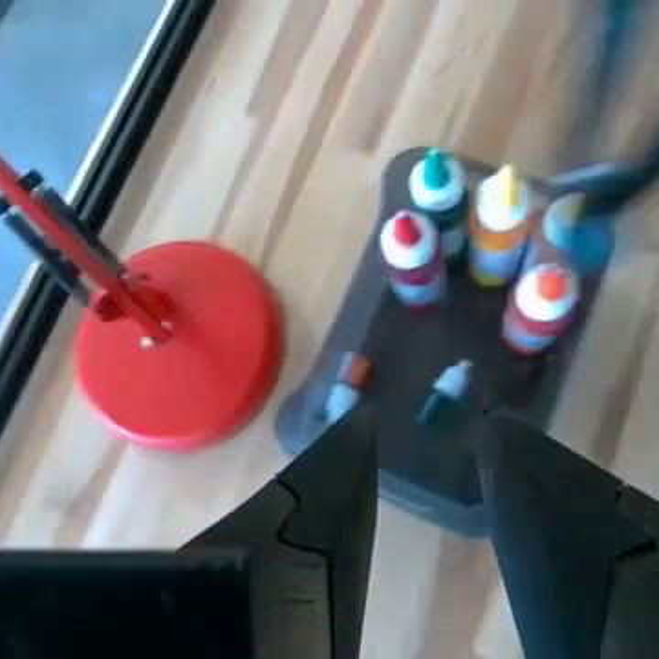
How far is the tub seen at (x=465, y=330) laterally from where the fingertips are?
Right: 4.4 cm
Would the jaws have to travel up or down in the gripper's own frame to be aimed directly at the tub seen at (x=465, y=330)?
Down
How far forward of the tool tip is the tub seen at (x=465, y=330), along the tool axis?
28.2 cm
